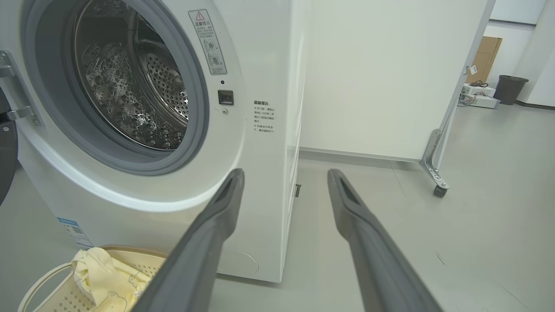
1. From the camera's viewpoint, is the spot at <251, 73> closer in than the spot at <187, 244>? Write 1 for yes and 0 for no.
0
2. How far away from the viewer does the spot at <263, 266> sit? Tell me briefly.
Close to 50.4 cm.
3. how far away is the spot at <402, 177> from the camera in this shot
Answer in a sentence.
That's 100.0 cm.
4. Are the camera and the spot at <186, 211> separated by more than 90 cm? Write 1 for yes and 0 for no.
0
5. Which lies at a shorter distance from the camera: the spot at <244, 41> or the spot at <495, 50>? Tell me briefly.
Closer: the spot at <244, 41>
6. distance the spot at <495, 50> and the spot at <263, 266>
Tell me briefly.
Best guess: 344.1 cm.
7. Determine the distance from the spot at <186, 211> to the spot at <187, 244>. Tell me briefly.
39.6 cm
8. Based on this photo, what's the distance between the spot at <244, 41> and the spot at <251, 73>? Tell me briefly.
About 3.7 cm apart.
